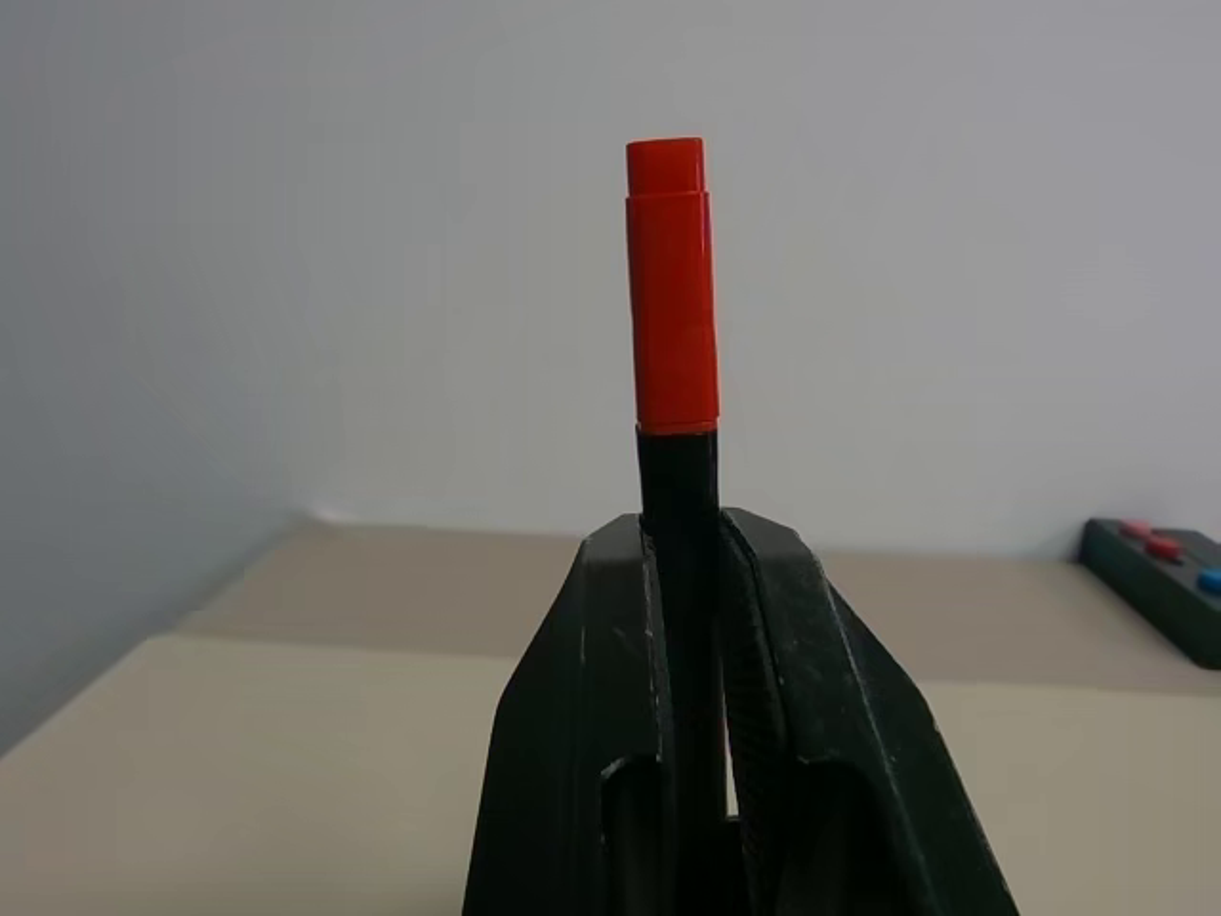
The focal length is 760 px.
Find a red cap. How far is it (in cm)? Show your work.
Position in the image: (672, 287)
Edge pixels: (663, 139), (681, 434)
Apparent size = √((681 - 663)² + (434 - 139)²) = 296 px
Real size ≈ 3.6 cm
Depth = focal length × real size / apparent size = 760 × 3.6 / 296 = 9.2 cm
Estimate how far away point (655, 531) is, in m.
0.094
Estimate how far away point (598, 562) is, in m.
0.086
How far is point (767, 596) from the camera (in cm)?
7.4
